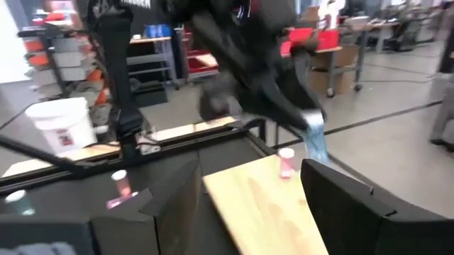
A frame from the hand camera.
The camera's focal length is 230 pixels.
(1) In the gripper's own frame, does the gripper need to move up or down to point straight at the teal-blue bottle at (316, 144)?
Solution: down
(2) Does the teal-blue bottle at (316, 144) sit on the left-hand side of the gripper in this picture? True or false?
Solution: false
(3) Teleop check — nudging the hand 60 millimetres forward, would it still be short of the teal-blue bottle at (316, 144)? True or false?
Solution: true
